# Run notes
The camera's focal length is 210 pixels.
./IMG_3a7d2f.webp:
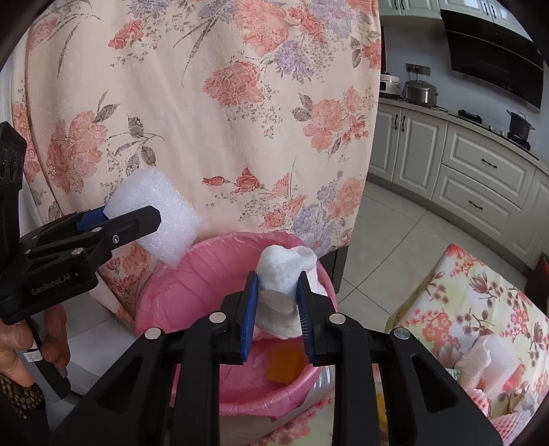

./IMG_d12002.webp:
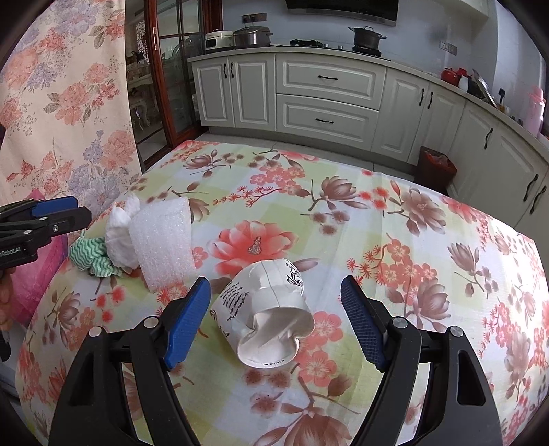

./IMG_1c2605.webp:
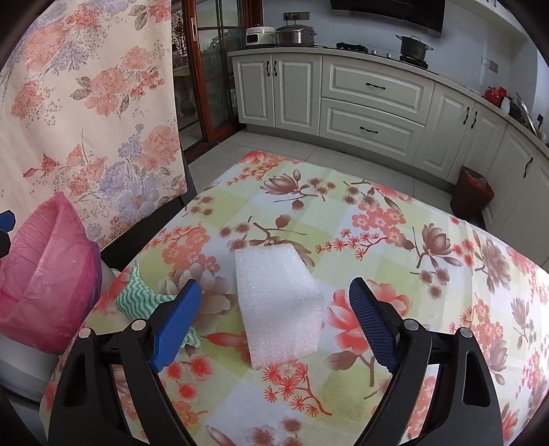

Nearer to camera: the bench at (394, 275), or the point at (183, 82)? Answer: Between the bench at (394, 275) and the point at (183, 82), the one closer to the camera is the bench at (394, 275).
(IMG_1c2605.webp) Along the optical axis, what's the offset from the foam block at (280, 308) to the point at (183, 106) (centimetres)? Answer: Seen from the camera, the point at (183, 106) lies further off than the foam block at (280, 308) by about 155.2 cm.
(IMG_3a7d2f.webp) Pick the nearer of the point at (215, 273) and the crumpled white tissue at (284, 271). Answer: Between the crumpled white tissue at (284, 271) and the point at (215, 273), the nearer to the camera turns out to be the crumpled white tissue at (284, 271).
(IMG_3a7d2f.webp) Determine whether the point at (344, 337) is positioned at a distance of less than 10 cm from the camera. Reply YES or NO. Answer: YES.
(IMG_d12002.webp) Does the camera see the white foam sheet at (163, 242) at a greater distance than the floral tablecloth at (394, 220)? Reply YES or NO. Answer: NO.
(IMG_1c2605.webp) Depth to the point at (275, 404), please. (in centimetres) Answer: The z-distance from the camera to the point at (275, 404) is 11.8 cm.
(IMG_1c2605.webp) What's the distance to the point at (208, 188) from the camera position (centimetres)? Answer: The range from the camera to the point at (208, 188) is 28.6 cm.
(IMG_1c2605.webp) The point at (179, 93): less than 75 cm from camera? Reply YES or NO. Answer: NO.
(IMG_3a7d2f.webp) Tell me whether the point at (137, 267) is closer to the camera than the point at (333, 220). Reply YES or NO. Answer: YES.
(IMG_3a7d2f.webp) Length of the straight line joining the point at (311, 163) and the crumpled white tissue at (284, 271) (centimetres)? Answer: The real-world distance between the point at (311, 163) and the crumpled white tissue at (284, 271) is approximately 33.2 cm.
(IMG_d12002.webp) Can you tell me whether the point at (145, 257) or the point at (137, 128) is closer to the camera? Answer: Comparing the point at (145, 257) with the point at (137, 128), the nearer to the camera is the point at (145, 257).
